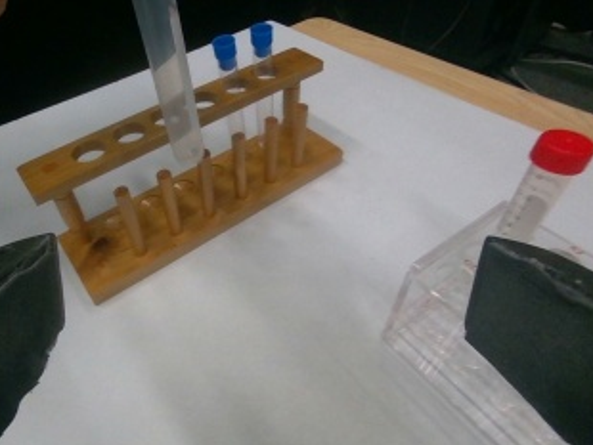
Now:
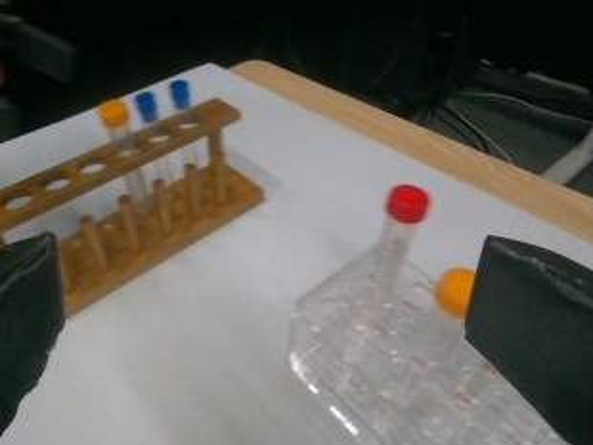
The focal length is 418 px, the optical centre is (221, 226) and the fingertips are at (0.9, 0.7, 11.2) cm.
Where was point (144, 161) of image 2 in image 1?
[220, 114]
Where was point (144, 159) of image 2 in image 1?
[220, 112]
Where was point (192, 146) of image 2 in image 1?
[268, 99]
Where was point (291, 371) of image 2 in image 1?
[390, 343]
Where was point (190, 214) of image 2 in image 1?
[265, 175]
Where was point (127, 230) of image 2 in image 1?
[202, 189]
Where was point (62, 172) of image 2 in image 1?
[136, 124]
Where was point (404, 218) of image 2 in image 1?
[559, 168]
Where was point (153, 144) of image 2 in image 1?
[231, 95]
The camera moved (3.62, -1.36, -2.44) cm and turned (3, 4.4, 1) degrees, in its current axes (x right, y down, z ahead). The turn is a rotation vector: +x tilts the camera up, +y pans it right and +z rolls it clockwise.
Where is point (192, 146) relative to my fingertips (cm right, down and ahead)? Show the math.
In image 1: (268, 99)
Lens distortion: small
Without the rotation = (268, 99) rotated by (-3, -4.4, -1) degrees = (233, 123)
Shift in x = 233 - 192 = 41 px
Pixels from centre = 233 - 221 = 12 px
Depth = (focal length * move right - pixels from centre * move ahead) / shift = (418 * 3.62 - 12 * (-2.44)) / 41 = (1513.16 - (-29.28)) / 41 = 1542.44 / 41 = 37.6 cm
Right of the camera = (x - centre x) * depth / focal length = (192 - 221) * 37.6 / 418 = -2.6 cm
Down from the camera = (y - centre y) * depth / focal length = (146 - 226) * 37.6 / 418 = -7.2 cm
Offset = (right, down, depth) - fingertips = (-2.6, -7.2, 37.6) - (0.9, 0.7, 11.2) = (-3.5, -7.9, 26.4) cm
Is that point where the fingertips would close? no
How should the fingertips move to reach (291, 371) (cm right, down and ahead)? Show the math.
In image 1: (390, 343)
Lens distortion: small
Without the rotation = (390, 343) rotated by (-3, -4.4, -1) degrees = (358, 361)
Shift in x = 358 - 291 = 67 px
Pixels from centre = 358 - 221 = 137 px
Depth = (focal length * move right - pixels from centre * move ahead) / shift = (418 * 3.62 - 137 * (-2.44)) / 67 = (1513.16 - (-334.28)) / 67 = 1847.44 / 67 = 27.6 cm
Right of the camera = (x - centre x) * depth / focal length = (291 - 221) * 27.6 / 418 = 4.6 cm
Down from the camera = (y - centre y) * depth / focal length = (371 - 226) * 27.6 / 418 = 9.6 cm
Offset = (right, down, depth) - fingertips = (4.6, 9.6, 27.6) - (0.9, 0.7, 11.2) = (3.7, 8.9, 16.4) cm
Is that point where the fingertips would close? no
